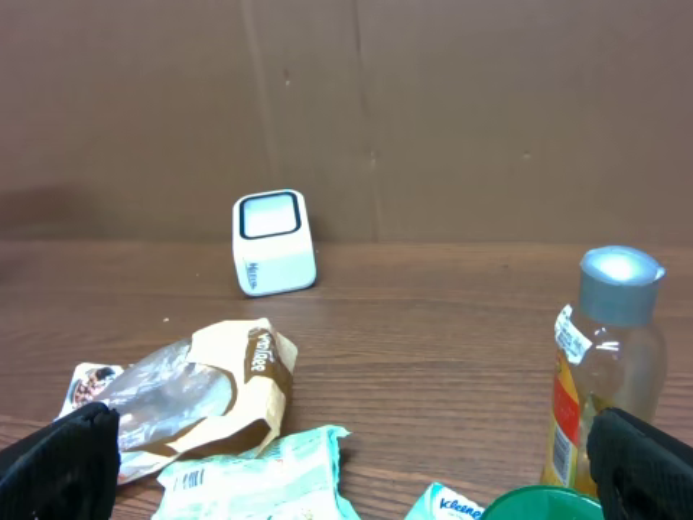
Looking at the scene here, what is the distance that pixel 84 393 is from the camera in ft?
1.309

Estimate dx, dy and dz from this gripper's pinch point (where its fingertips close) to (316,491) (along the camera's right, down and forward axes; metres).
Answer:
(-0.020, 0.097, 0.172)

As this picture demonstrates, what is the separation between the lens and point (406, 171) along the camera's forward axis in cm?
60.8

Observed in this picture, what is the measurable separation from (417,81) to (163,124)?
376mm

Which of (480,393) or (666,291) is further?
(666,291)

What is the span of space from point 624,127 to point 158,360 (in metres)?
0.530

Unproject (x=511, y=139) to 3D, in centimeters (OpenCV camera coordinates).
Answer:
(19.8, -14.4, 55.0)

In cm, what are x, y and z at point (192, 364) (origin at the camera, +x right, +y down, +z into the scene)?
(-11.9, 8.1, 36.9)

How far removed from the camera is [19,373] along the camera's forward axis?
0.469 m

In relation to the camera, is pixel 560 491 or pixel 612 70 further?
pixel 612 70

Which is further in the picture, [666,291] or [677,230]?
[677,230]

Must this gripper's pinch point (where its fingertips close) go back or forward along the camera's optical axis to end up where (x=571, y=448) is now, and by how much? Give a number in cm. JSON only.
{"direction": "forward", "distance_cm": 13.1}

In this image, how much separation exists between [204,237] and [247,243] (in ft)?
0.780

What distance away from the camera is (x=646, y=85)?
1.584ft

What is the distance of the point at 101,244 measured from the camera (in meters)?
0.781

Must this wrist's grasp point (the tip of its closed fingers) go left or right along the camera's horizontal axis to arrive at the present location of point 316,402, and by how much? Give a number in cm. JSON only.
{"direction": "left", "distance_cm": 2.7}

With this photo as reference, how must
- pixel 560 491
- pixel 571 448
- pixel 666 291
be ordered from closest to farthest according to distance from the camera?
pixel 560 491 → pixel 571 448 → pixel 666 291

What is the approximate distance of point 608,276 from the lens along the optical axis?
19.0 centimetres

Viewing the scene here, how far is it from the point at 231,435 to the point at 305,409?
8.5cm

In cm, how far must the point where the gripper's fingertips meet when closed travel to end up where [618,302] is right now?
14.4

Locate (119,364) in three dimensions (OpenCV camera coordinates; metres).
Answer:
(-0.219, 0.101, 0.459)

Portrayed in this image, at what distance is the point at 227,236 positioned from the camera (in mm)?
738

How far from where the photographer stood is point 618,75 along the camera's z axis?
0.487 meters

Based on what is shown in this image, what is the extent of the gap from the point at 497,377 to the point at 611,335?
190 mm

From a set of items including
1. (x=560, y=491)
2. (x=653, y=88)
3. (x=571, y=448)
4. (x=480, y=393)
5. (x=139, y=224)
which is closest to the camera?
(x=560, y=491)

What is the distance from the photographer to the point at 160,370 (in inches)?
14.66

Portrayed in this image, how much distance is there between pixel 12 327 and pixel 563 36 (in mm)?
703
